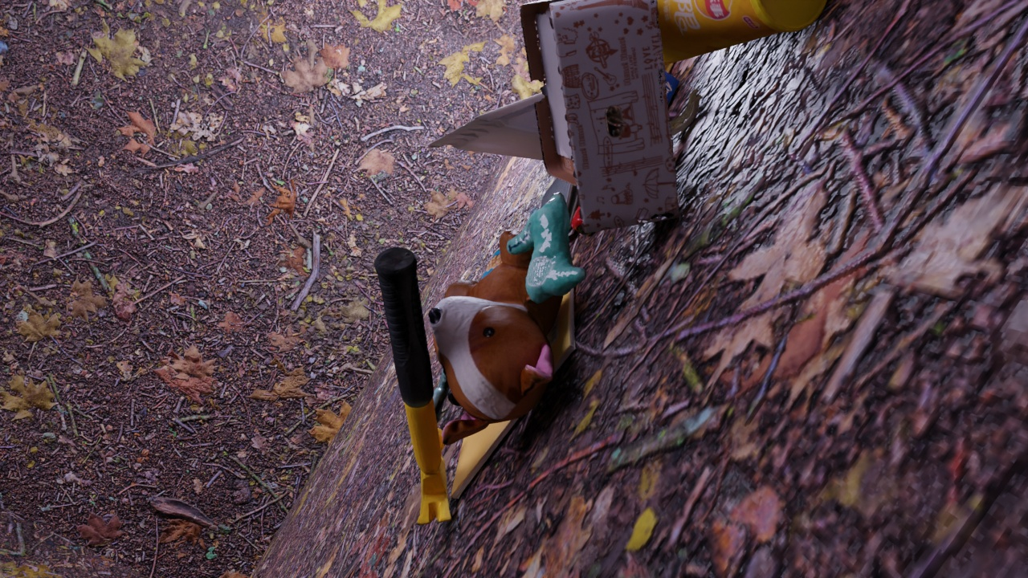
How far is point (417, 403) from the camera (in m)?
0.63
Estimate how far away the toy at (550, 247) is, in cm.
59.4
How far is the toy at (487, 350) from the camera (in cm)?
63.8
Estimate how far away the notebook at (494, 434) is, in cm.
73.5
